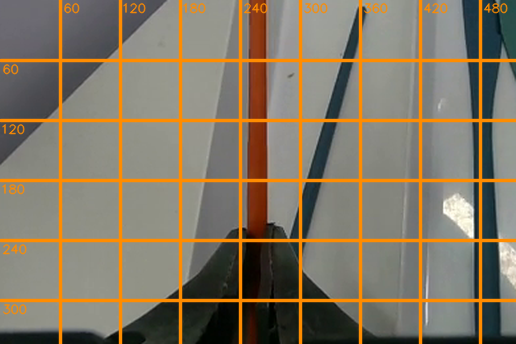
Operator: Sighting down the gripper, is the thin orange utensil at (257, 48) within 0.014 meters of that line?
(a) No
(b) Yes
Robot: a
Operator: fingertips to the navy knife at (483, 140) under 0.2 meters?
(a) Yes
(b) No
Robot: a
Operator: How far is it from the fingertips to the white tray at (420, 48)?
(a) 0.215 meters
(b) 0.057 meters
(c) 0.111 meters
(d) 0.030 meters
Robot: c
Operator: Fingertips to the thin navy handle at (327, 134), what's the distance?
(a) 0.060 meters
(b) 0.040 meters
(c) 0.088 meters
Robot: c
